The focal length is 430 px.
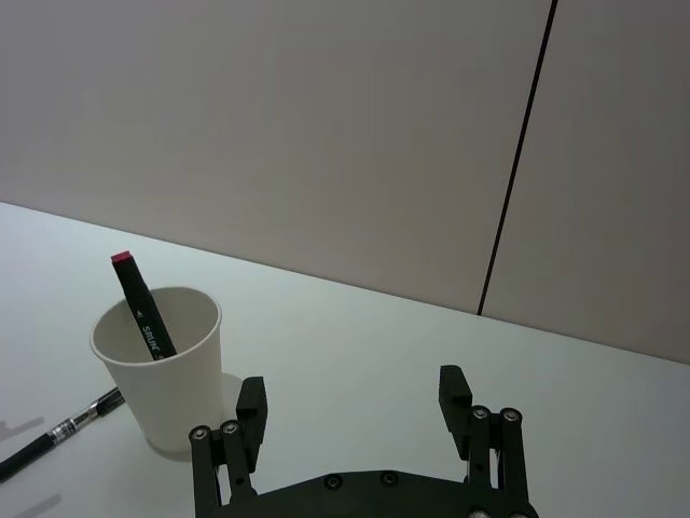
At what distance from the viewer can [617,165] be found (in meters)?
0.36

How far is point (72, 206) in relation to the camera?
653mm

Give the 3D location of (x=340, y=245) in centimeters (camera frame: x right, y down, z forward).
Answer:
(-0.2, -1.7, 51.7)

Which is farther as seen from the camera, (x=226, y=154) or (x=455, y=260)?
(x=226, y=154)

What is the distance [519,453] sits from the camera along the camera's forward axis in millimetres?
140

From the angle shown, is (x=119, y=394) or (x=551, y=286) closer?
(x=119, y=394)

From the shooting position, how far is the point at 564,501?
1.061ft

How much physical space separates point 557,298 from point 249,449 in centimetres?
39.8

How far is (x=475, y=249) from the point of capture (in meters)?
0.45

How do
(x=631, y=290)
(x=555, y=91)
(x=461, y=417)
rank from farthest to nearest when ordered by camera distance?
(x=631, y=290) > (x=555, y=91) > (x=461, y=417)

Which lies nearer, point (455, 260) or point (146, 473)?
point (146, 473)

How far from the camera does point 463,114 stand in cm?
39.0

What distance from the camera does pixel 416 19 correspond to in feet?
1.20

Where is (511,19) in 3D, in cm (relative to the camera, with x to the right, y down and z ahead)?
(13.7, -19.4, 34.0)

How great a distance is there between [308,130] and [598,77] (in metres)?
0.27

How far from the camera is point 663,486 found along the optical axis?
0.34 metres

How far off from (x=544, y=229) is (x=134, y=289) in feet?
1.22

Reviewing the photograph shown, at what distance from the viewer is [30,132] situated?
60.2 centimetres

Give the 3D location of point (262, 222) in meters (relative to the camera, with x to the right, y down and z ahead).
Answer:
(-0.101, -0.047, 0.542)

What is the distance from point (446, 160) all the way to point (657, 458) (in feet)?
1.04

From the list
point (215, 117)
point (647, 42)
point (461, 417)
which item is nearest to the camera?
point (461, 417)

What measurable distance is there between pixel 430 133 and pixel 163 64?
31.1cm

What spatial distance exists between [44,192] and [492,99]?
2.176 feet
